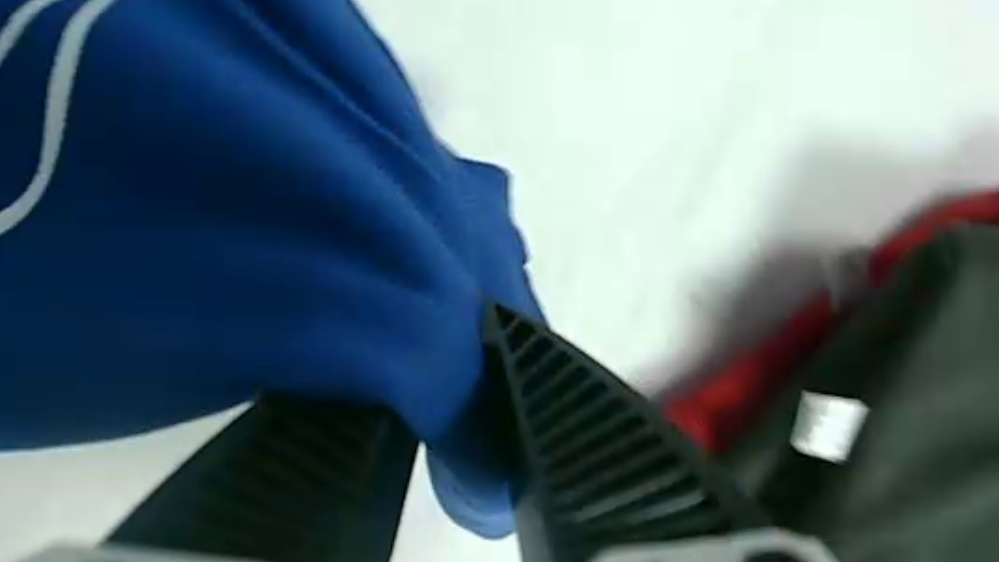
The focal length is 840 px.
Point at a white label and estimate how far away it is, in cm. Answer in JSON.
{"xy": [821, 423], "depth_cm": 19.6}
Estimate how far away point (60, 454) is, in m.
0.19
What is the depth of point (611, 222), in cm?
22.4
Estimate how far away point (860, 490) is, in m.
0.20
